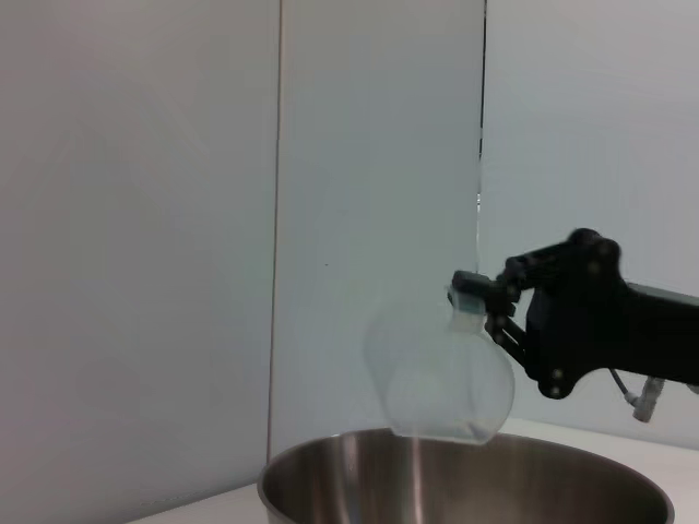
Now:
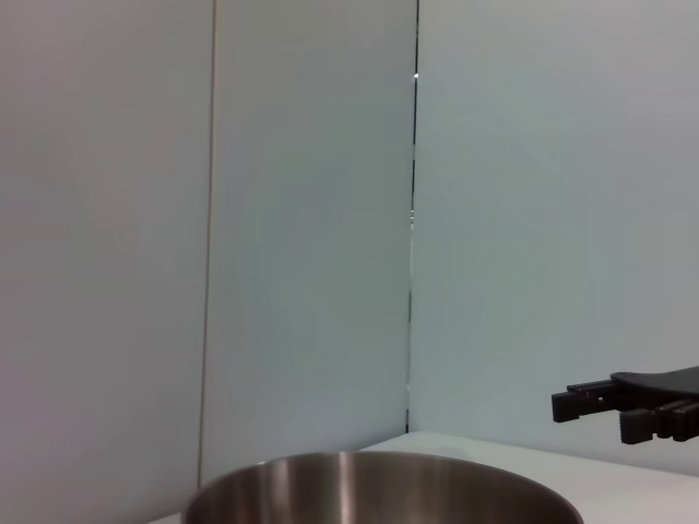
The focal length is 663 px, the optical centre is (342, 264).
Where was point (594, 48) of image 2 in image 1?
[675, 20]
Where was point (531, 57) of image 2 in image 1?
[607, 30]
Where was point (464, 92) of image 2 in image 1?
[535, 68]
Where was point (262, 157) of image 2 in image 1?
[330, 136]
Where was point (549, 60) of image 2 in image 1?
[627, 33]
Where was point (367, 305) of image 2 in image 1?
[433, 287]
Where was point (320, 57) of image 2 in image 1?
[387, 34]
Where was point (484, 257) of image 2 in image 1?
[555, 239]
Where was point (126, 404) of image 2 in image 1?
[198, 378]
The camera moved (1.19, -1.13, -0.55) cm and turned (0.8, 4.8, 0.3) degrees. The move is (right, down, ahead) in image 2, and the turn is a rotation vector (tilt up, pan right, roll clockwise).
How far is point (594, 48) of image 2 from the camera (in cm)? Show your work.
In image 1: (675, 20)
Lens distortion: small
Corrected for the turn = (675, 20) rotated by (-0.8, -4.8, -0.3) degrees = (605, 38)
Shift in x = 605 - 594 = 11 px
Pixels from centre = 605 - 342 = 263 px
Depth = (focal length * move right - pixels from centre * move ahead) / shift = (663 * 1.19 - 263 * (-0.55)) / 11 = (788.97 - (-144.65)) / 11 = 933.62 / 11 = 84.9 cm
